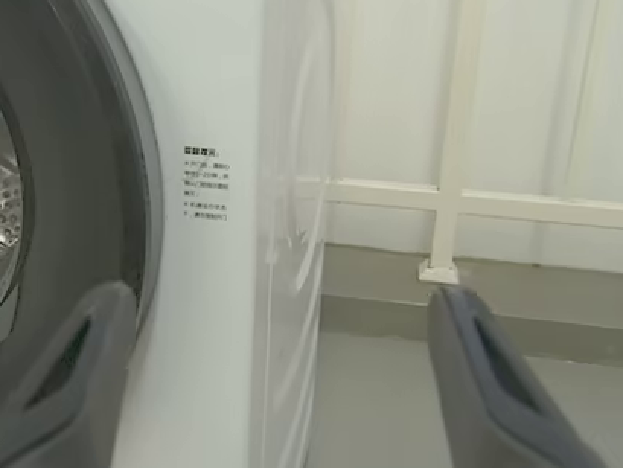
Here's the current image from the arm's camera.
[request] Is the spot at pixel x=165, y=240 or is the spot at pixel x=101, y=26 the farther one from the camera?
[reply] spot at pixel x=165, y=240
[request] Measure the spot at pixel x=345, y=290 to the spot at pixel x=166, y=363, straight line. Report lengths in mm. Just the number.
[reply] 875
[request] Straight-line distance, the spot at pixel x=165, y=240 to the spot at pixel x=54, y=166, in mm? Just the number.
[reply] 86
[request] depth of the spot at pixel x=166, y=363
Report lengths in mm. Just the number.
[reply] 517
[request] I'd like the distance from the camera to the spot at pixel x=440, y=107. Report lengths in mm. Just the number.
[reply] 1410
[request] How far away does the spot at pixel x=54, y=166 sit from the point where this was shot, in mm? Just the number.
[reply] 451
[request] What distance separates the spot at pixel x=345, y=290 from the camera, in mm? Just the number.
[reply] 1377
